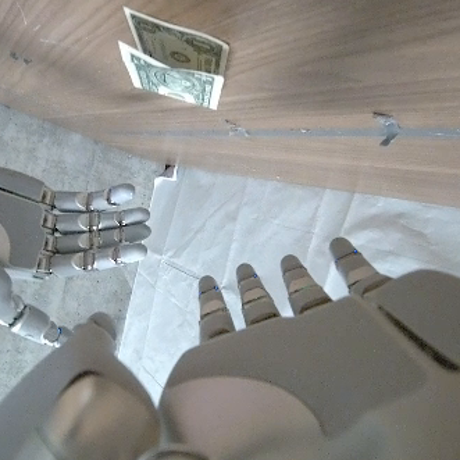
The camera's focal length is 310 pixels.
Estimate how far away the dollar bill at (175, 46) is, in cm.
20.6
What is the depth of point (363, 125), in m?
0.271
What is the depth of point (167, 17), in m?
0.180
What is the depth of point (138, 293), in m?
1.031
